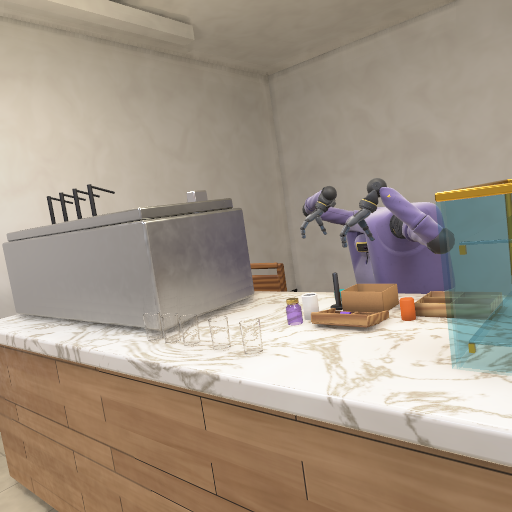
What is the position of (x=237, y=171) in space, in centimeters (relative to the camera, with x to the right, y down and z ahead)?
(-23.8, -108.7, 561.1)

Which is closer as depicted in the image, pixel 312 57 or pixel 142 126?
pixel 142 126

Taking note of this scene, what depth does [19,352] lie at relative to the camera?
6.766 feet

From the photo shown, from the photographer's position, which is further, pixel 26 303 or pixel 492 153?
pixel 492 153

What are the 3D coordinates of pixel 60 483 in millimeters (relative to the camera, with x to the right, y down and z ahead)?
(-904, 1052, 2017)

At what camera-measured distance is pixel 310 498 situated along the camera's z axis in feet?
3.39

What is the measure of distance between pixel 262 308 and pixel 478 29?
427.7 centimetres

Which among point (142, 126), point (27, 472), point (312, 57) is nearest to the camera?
point (27, 472)

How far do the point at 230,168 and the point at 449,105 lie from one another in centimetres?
259.9

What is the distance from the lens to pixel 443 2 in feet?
14.87

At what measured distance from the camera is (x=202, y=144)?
203.35 inches

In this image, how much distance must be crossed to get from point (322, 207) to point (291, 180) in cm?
429.7

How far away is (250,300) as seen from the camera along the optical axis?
2.02 meters

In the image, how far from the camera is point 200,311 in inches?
70.61

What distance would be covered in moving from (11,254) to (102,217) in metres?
0.97

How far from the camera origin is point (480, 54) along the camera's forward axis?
14.666ft

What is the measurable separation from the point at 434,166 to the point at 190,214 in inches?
157.27

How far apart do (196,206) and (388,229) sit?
2.723 feet

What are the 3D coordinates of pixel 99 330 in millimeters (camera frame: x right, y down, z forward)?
(-663, 315, 1848)

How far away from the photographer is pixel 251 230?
5.77m

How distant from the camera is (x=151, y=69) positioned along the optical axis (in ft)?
15.25

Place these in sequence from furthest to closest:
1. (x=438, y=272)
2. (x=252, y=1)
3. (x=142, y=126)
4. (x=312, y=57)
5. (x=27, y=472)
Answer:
(x=312, y=57)
(x=142, y=126)
(x=252, y=1)
(x=27, y=472)
(x=438, y=272)

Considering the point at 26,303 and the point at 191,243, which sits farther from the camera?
the point at 26,303
